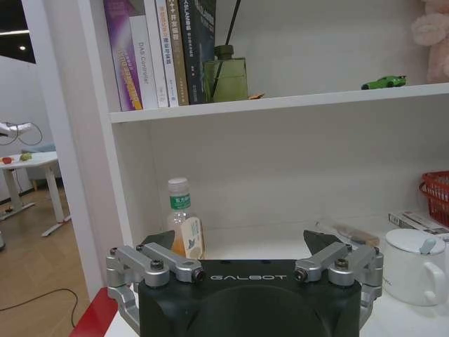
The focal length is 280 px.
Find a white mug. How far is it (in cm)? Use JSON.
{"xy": [415, 273], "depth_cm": 42.9}
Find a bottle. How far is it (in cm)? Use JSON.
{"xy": [181, 220], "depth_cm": 54.9}
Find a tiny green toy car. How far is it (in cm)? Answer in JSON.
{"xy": [389, 81], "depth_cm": 54.3}
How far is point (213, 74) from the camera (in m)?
0.582
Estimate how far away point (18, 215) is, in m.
3.418
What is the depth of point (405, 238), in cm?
46.3
